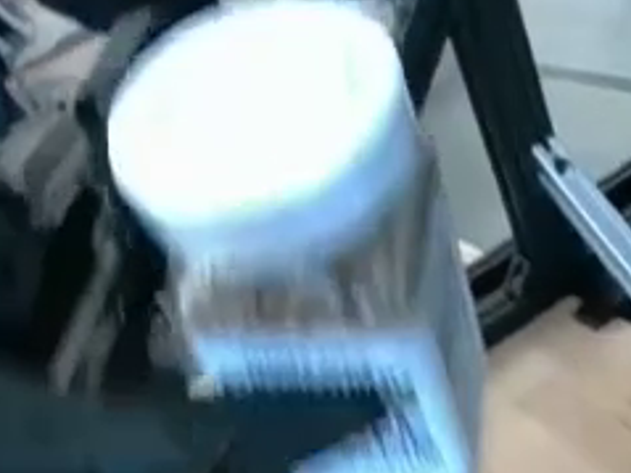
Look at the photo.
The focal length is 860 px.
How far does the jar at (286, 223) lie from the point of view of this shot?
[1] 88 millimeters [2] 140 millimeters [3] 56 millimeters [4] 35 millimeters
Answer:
[2]
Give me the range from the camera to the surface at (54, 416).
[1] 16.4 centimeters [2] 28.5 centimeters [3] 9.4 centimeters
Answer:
[1]
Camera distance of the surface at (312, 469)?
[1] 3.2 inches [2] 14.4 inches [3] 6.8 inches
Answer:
[3]
